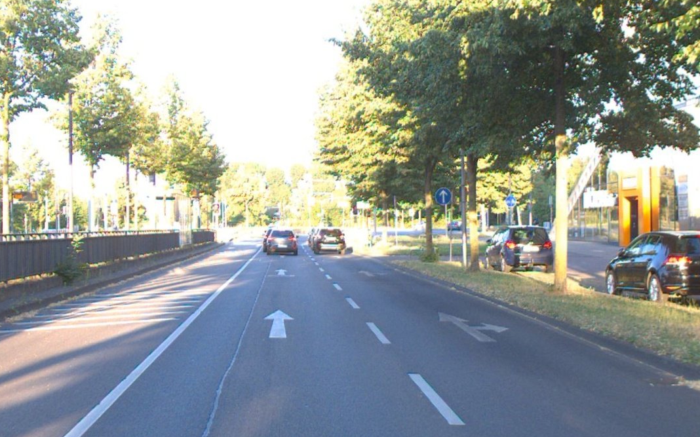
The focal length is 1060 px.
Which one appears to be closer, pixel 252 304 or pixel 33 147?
pixel 252 304

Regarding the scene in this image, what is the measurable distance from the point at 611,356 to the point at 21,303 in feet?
37.9

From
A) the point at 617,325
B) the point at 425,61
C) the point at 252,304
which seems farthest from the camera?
the point at 252,304

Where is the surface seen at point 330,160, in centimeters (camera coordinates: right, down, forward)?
(-116, -331, 6279)

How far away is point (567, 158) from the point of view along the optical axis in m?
22.7

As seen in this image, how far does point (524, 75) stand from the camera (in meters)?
23.4

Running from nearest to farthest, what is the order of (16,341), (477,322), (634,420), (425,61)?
(634,420) < (16,341) < (477,322) < (425,61)

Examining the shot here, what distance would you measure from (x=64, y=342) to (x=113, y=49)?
1915 cm

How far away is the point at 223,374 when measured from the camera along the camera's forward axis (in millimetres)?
11429

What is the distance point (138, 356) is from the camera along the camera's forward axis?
512 inches

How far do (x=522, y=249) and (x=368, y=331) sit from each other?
67.7ft

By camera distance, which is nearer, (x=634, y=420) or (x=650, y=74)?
(x=634, y=420)

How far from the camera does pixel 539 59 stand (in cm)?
2326

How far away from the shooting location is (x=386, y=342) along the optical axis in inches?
592

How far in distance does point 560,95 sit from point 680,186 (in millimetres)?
28642

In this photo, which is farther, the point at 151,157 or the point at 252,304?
the point at 151,157

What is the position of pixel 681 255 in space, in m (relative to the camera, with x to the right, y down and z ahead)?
(6.63, 0.70, 21.52)

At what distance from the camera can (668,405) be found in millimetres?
10048

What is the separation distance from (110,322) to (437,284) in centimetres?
1441

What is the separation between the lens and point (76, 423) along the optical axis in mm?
8517

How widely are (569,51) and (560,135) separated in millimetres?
3060

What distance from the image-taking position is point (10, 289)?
20.3 m

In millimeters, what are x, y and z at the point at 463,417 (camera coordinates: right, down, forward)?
(970, 1622, 9101)
